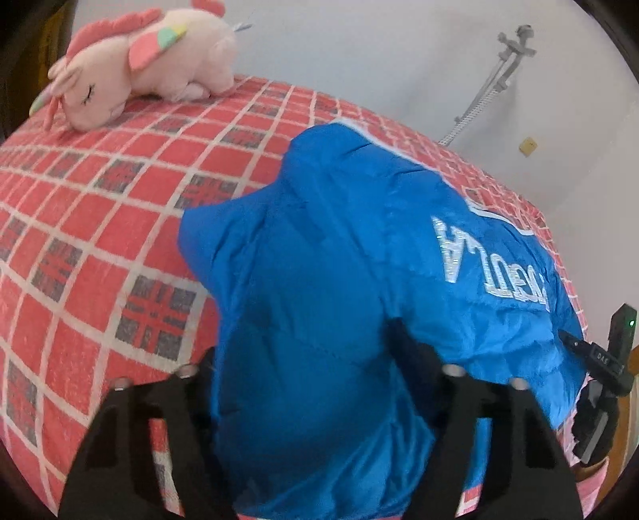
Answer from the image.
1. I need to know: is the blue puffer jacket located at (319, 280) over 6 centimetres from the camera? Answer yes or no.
yes
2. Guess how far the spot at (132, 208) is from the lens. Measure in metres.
0.141 metres
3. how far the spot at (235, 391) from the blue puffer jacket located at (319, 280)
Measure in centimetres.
6.7 centimetres
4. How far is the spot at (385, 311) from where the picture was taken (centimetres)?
12.9 centimetres
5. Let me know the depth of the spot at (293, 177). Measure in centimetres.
14.7 centimetres
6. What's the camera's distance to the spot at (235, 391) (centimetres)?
8.9 centimetres
